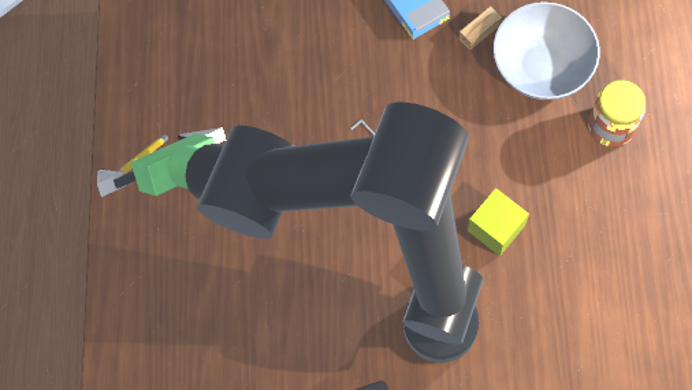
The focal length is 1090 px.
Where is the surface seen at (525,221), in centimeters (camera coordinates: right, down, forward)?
(25.0, 3.7, 150.0)

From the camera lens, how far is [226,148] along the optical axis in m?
1.05

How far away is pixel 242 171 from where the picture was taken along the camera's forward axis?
102.6 cm

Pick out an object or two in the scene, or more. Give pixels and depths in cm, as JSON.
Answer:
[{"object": "jar", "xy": [617, 112], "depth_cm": 147.7}, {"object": "bowl", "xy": [546, 51], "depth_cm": 161.1}, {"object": "box", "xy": [415, 2], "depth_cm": 162.5}, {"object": "block", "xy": [480, 28], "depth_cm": 160.5}]

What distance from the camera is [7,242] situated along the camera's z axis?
7.375 ft

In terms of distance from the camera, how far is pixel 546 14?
1.60m

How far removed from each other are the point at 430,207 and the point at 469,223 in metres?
0.62

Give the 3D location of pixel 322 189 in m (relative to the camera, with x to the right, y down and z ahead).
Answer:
(-0.021, -0.005, 0.963)

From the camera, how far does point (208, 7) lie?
167.2cm

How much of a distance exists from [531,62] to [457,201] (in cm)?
24.7

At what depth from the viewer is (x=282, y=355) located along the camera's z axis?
1.50 metres

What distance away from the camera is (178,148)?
115.6 centimetres

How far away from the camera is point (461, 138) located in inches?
36.00
